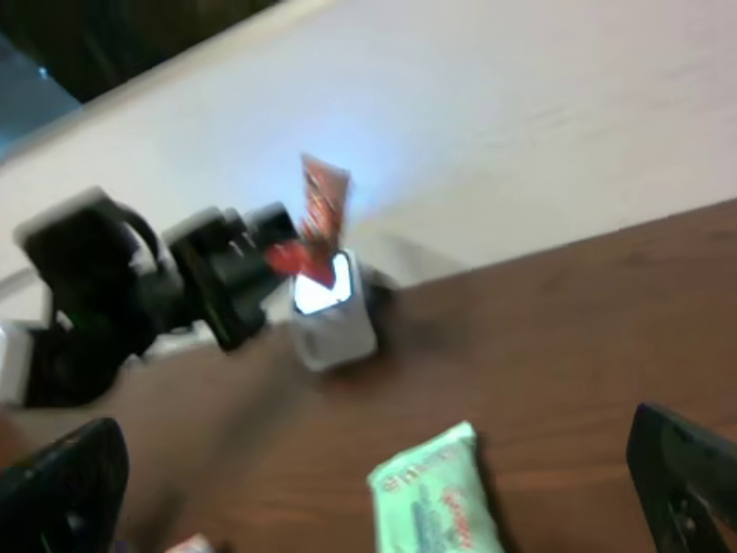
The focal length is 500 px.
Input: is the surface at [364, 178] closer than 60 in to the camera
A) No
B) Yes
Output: B
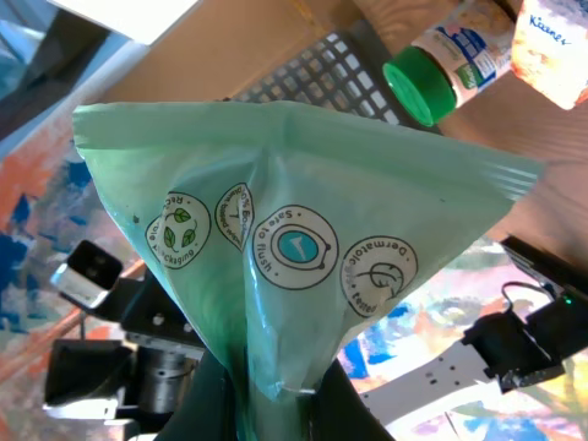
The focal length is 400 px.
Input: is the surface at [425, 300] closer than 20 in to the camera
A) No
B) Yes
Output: A
